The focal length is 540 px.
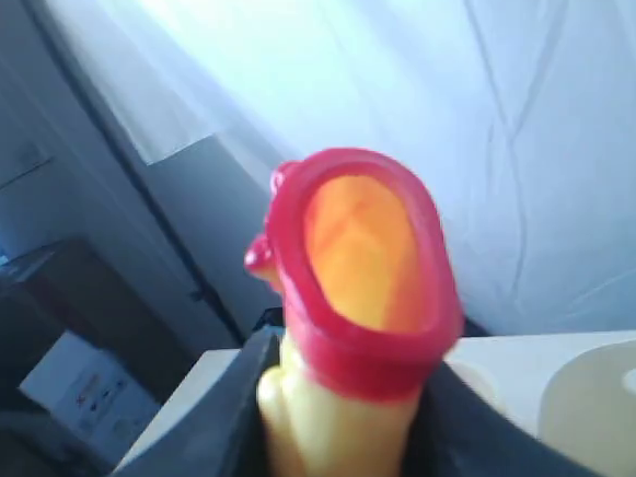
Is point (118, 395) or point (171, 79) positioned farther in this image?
point (118, 395)

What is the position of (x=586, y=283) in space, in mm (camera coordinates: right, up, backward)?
(362, -61, -729)

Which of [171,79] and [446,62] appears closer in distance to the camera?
[446,62]

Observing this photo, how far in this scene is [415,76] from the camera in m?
0.634

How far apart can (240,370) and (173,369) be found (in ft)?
6.824

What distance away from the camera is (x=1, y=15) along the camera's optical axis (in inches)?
52.40

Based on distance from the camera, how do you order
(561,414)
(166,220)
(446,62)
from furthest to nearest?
(166,220)
(446,62)
(561,414)

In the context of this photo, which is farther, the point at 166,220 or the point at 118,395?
the point at 118,395

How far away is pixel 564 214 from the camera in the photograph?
2.210 ft

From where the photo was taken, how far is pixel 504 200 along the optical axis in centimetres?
70.0

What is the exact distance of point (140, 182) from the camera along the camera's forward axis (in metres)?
1.016

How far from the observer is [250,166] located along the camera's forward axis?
104.0 cm

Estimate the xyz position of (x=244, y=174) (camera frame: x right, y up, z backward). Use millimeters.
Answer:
(-145, 127, -1069)

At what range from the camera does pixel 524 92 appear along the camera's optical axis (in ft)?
1.935

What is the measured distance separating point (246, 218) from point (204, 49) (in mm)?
452

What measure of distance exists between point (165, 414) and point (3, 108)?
113.9 cm

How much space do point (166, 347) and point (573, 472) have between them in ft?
6.952

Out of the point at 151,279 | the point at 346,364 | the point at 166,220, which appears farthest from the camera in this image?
the point at 151,279

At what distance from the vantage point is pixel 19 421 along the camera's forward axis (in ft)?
5.395

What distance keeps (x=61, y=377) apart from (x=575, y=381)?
150.3cm

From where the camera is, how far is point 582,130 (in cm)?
59.1

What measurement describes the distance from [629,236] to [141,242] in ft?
4.765

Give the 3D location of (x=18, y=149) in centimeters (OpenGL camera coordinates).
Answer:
(-93.4, 27.9, -171.1)
